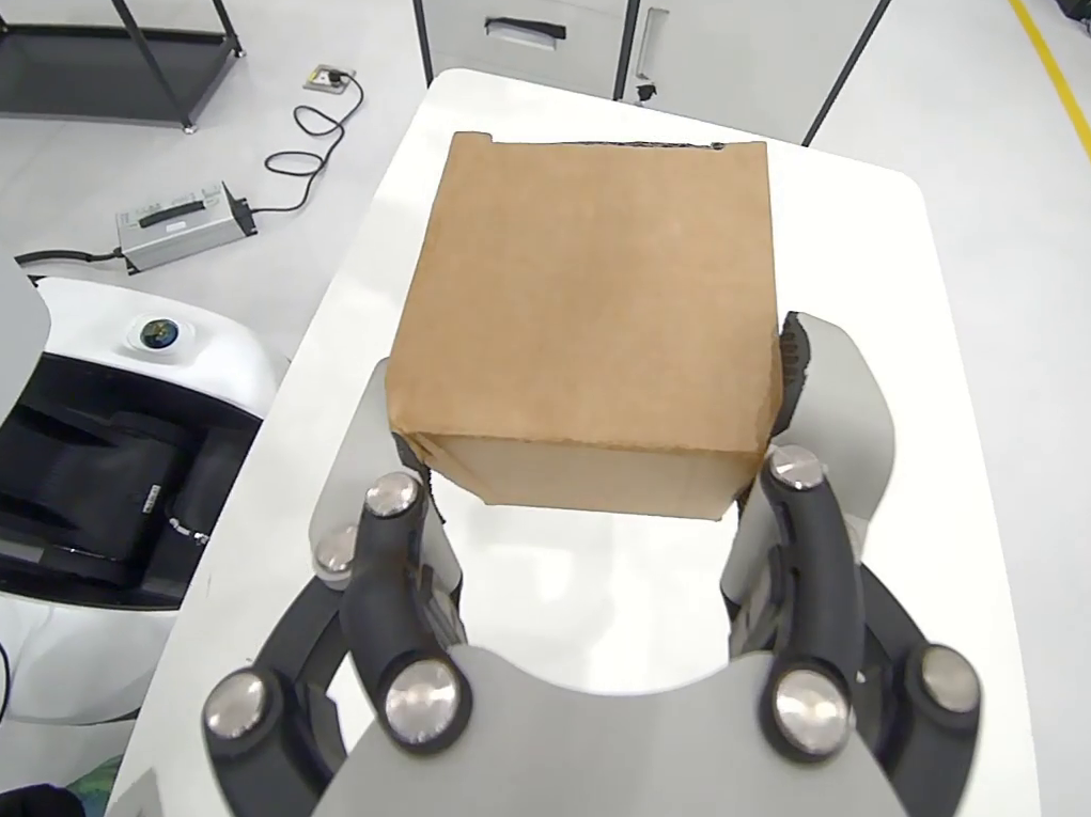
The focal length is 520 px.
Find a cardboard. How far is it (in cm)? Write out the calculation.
Location: (588, 349)
Edges: (401, 319), (777, 332)
Apparent span = sqrt((777 - 401)**2 + (332 - 319)**2) = 376 px
Physical span ~ 7.7 cm
Distance = focal length * physical span / apparent span = 520 * 7.7 / 376 = 10.6 cm
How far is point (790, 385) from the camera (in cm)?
9.7
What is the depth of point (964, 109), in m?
1.893
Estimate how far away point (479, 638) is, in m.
0.333
